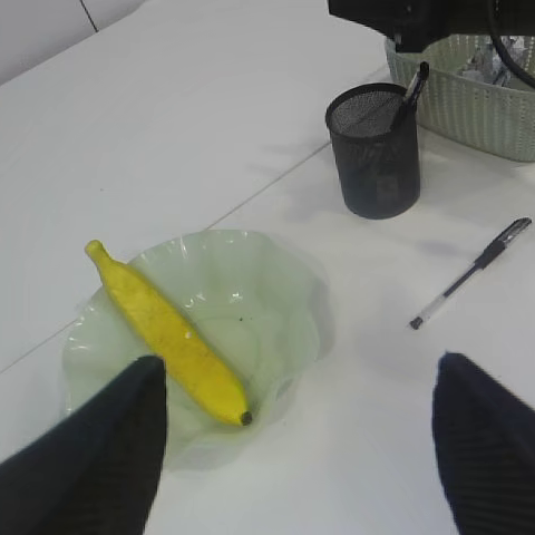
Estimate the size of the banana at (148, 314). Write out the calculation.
True size ≈ 19.8 cm
Edges: (87, 244), (246, 424)
Size in pixels = sqrt((246 - 87)^2 + (424 - 244)^2) = 240 px
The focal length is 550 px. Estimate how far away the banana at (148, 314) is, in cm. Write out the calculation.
Depth = focal length * true size / size in pixels = 550 * 19.8 / 240 = 45.4 cm
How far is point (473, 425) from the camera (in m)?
0.095
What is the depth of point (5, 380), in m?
0.529
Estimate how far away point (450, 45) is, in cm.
66.0
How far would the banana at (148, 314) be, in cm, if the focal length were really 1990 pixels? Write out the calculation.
Depth = focal length * true size / size in pixels = 1990 * 19.8 / 240 = 164.2 cm
